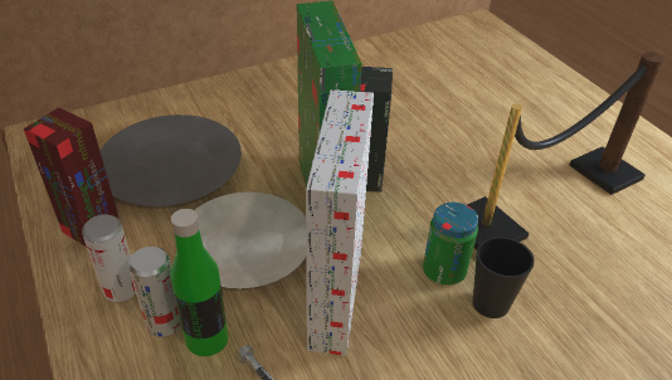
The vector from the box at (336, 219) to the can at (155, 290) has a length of 10.7 in.
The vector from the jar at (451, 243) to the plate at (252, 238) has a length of 12.3 in.
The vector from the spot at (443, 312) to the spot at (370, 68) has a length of 15.5 in.
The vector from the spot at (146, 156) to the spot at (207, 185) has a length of 6.0 in.
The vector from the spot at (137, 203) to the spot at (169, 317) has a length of 10.7 in.
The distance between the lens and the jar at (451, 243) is 35.7 in.
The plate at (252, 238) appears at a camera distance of 40.4 in.
